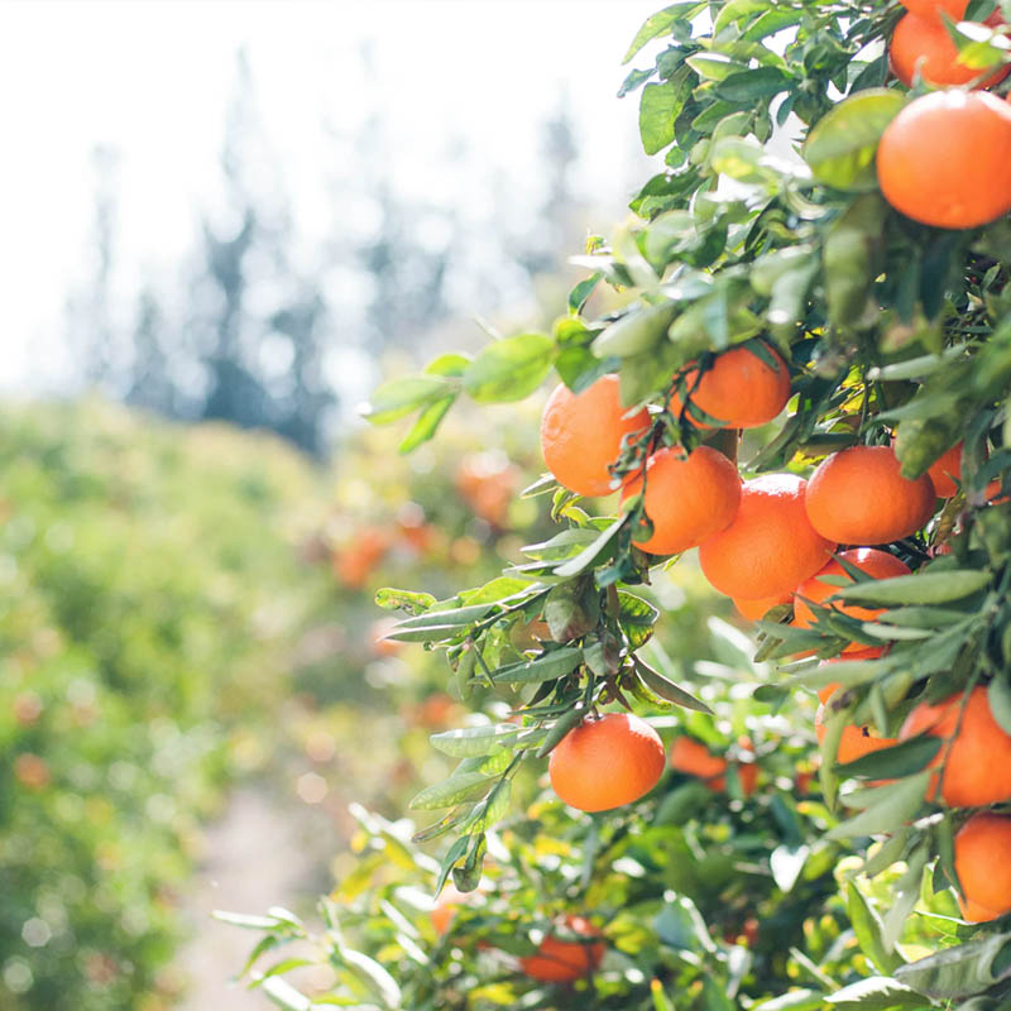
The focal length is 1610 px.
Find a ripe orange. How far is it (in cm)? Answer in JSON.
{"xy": [766, 541], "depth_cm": 80.6}
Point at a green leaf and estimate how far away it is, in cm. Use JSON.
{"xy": [918, 588], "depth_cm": 71.9}
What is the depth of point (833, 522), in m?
0.779
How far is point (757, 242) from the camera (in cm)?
78.4
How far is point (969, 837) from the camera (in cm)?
75.0
